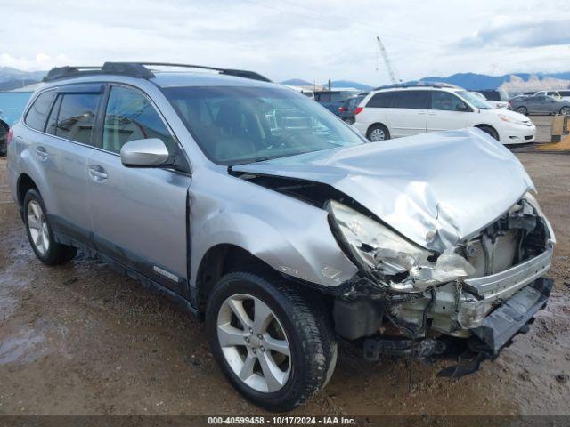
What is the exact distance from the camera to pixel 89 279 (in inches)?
174

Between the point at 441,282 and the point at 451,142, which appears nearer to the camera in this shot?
the point at 441,282

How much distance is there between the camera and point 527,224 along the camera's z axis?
2.74 metres

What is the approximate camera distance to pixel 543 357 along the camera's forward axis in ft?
10.1

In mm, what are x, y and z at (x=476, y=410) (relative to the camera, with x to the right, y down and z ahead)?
(1050, 1079, 2600)

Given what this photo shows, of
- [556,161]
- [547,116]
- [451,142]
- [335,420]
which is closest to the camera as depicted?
[335,420]

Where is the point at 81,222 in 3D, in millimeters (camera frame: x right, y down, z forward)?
(-1631, 75, 3811)

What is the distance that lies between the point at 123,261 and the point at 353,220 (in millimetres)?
1978

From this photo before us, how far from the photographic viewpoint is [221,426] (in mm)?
2496

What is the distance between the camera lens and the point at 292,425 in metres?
2.49

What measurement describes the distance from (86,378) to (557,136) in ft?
47.5

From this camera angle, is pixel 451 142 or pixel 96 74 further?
pixel 96 74

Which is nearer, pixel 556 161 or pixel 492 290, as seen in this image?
pixel 492 290

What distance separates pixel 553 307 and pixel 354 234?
2485mm

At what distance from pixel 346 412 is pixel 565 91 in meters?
44.5

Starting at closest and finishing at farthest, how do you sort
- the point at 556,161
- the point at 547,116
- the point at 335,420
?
the point at 335,420 → the point at 556,161 → the point at 547,116

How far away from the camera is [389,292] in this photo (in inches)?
81.1

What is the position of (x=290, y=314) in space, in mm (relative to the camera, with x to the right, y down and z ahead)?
(27, 478, 2248)

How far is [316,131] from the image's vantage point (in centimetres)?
365

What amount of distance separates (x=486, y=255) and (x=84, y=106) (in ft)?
10.6

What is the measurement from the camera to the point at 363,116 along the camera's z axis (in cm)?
1454

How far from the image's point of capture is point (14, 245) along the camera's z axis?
5527 mm

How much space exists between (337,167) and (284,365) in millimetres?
1104
